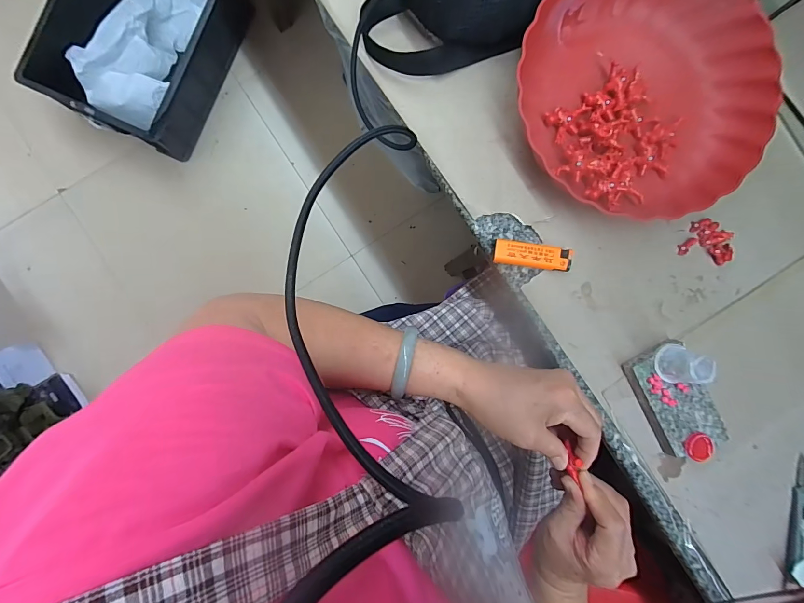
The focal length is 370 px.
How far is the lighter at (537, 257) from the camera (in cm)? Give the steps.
Edge pixels: (493, 251), (571, 260)
Real size ≈ 7.9 cm
Apparent size = sqrt((571 - 493)^2 + (260 - 251)^2) = 79 px
Distance from the camera = focal length * real size / apparent size = 370 * 7.9 / 79 = 37.0 cm
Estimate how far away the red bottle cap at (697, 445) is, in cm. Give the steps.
Edge pixels: (683, 446), (714, 446)
Real size ≈ 3.1 cm
Apparent size = 714 - 683 = 31 px
Distance from the camera = focal length * real size / apparent size = 370 * 3.1 / 31 = 37.0 cm
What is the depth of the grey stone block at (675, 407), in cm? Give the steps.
Edge pixels: (661, 343), (714, 451)
Real size ≈ 12.1 cm
Apparent size = sqrt((714 - 661)^2 + (451 - 343)^2) = 120 px
Distance from the camera = focal length * real size / apparent size = 370 * 12.1 / 120 = 37.3 cm
